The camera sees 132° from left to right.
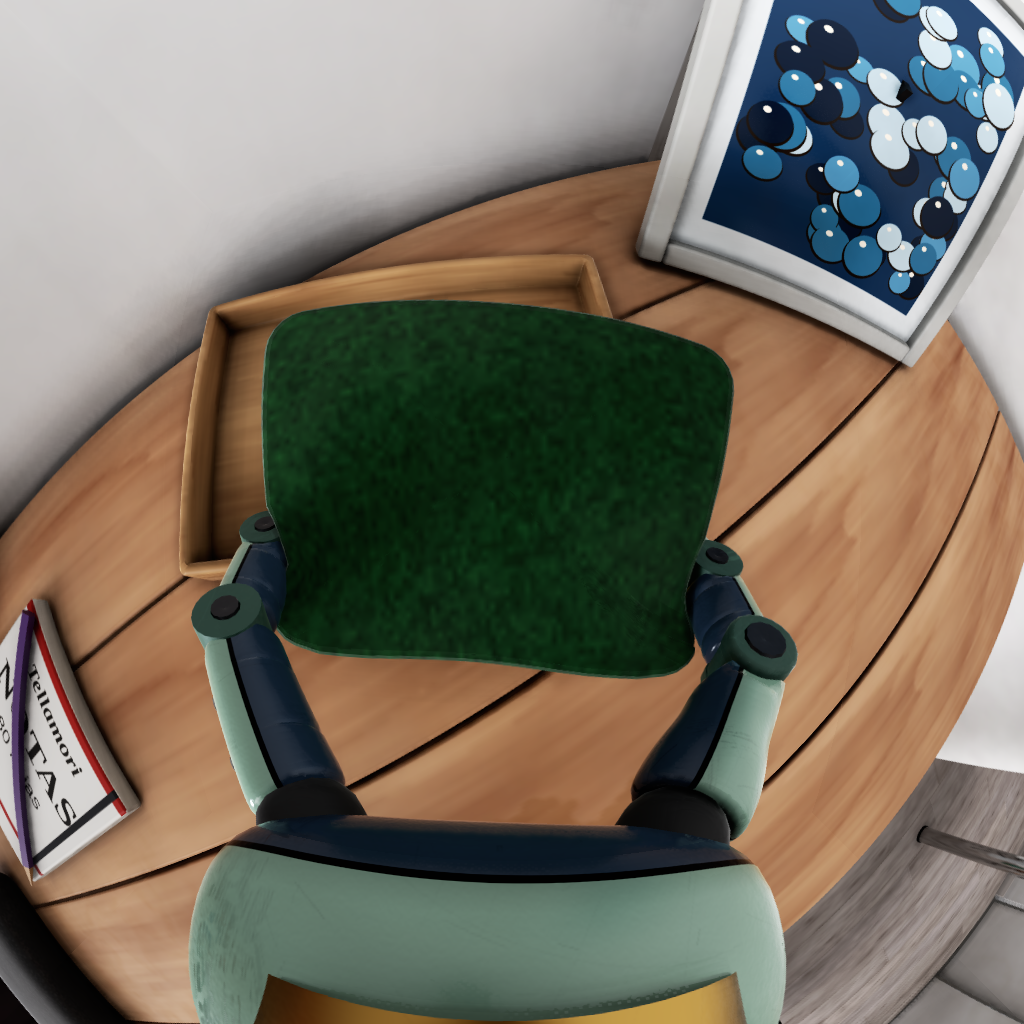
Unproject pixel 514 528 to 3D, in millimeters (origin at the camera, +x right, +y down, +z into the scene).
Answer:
(0, 3, 74)

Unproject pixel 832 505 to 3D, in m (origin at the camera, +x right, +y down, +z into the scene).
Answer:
(0.142, -0.003, 0.162)

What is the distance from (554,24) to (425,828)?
9.53 inches

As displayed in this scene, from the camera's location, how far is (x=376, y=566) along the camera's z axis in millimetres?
71

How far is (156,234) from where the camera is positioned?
103 millimetres

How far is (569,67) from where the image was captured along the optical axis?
0.425 ft

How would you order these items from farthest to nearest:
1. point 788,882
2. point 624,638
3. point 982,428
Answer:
point 982,428
point 788,882
point 624,638

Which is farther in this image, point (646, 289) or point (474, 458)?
point (646, 289)

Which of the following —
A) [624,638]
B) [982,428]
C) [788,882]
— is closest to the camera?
[624,638]

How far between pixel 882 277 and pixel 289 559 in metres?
0.28

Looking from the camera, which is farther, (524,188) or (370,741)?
(524,188)

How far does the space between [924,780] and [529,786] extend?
67.97 inches

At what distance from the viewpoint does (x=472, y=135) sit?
15.0 centimetres

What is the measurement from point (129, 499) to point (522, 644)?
0.588 ft

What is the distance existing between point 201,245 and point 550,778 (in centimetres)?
23.7

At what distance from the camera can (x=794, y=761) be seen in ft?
0.45

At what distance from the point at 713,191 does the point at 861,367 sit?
127mm

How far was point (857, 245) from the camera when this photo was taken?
145 mm

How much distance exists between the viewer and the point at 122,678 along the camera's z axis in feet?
0.40

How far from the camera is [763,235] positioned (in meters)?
0.16

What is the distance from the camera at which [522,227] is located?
0.598ft

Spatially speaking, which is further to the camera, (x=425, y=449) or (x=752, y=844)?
(x=752, y=844)

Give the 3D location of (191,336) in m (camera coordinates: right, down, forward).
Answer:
(-0.148, -0.081, 0.157)
